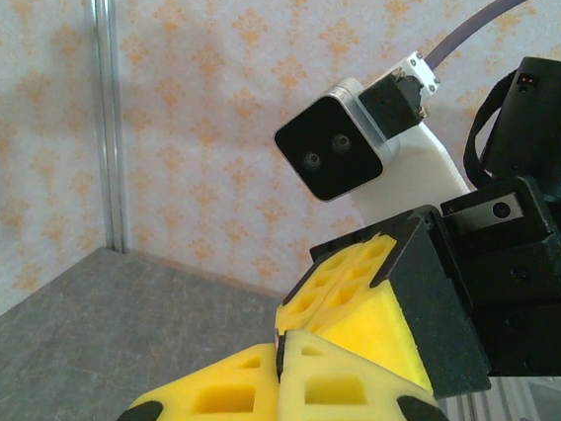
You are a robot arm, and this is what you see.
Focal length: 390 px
Out of the spot at pixel 57,282 and the spot at pixel 36,391, which one is the farther away?

spot at pixel 57,282

Out of the spot at pixel 400,153 and the spot at pixel 58,319, which one is the farther away?

spot at pixel 58,319

Out of the spot at pixel 503,28 and the spot at pixel 271,194, which one is the farther away?

spot at pixel 271,194

